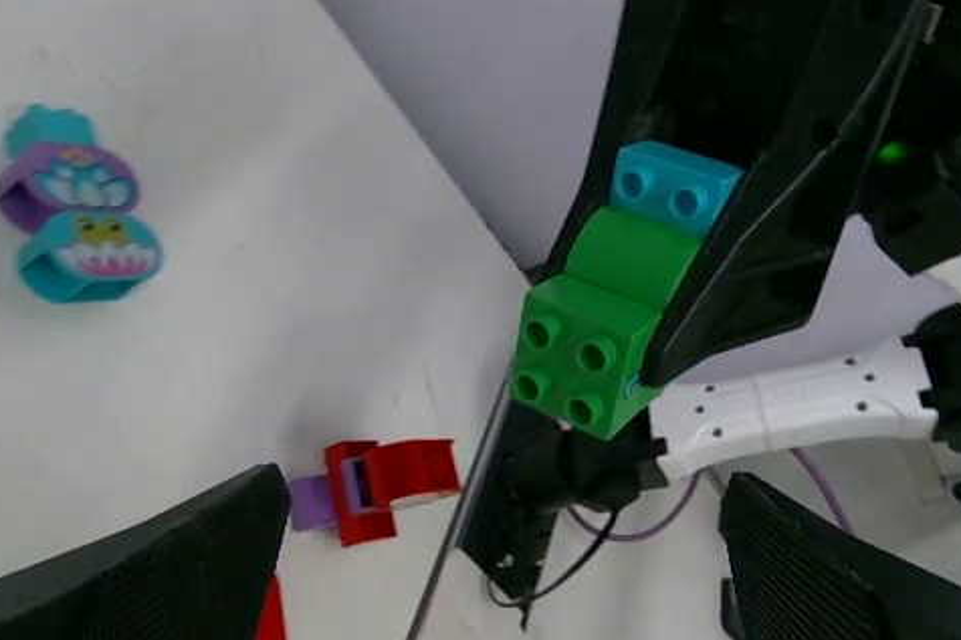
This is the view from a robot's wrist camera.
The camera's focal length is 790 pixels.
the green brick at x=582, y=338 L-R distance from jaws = 0.7 inches to the right.
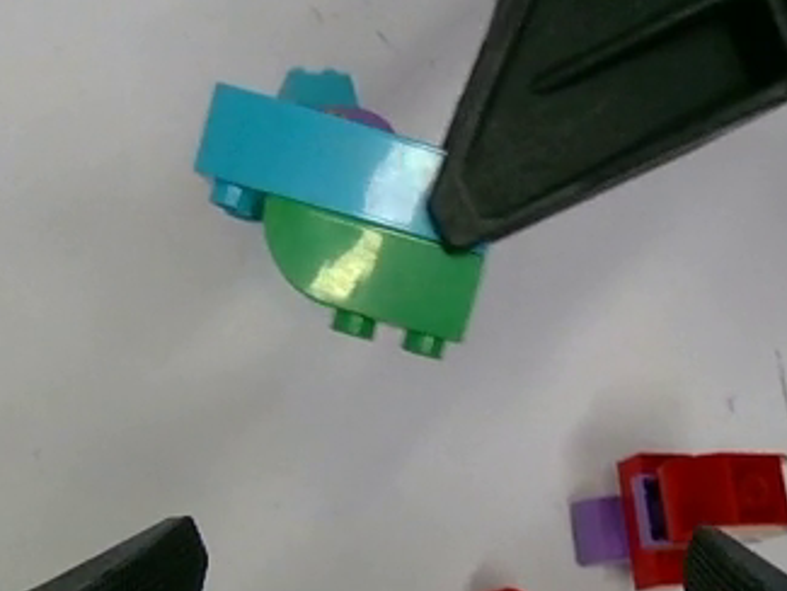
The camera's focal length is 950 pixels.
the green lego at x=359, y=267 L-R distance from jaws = 0.7 inches to the left.
